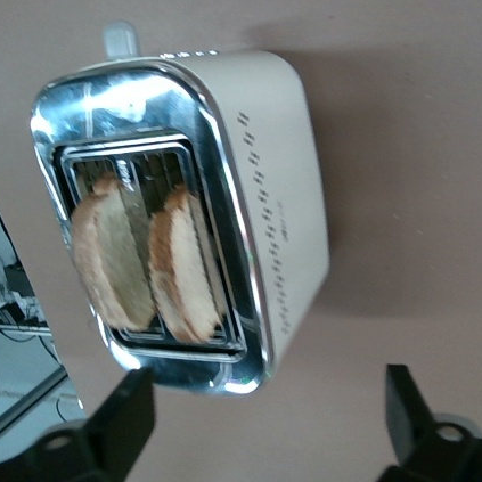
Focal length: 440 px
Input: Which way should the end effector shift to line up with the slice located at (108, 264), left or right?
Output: I'm going with left.
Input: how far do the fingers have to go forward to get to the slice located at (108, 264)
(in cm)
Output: About 11.1 centimetres along the axis.
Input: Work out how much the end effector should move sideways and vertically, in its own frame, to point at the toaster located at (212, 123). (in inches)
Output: Move the gripper 1.6 inches left and 4.2 inches up.
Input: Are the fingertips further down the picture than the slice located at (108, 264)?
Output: Yes.
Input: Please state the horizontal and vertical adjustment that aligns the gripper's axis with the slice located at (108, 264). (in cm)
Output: In the tool frame, pointing the fingers straight at the slice located at (108, 264) calls for a shift of 10.8 centimetres left and 2.1 centimetres up.
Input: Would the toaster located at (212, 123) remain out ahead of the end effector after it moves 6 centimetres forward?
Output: yes
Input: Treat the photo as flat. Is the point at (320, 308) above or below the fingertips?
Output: In the photo, the point at (320, 308) is above the fingertips.
